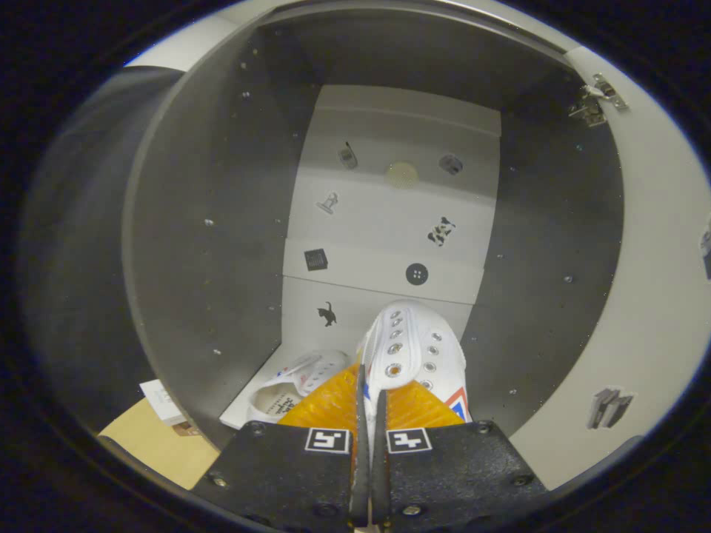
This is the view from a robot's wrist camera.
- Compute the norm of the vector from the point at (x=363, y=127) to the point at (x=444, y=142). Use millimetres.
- ~98 millimetres
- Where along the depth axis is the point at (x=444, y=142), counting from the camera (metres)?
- ~0.241 metres
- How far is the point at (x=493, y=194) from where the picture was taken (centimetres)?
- ~24.6 centimetres
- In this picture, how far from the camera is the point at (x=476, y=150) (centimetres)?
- ~23.7 centimetres
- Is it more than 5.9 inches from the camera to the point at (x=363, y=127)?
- yes
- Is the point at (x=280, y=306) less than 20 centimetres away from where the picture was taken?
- no
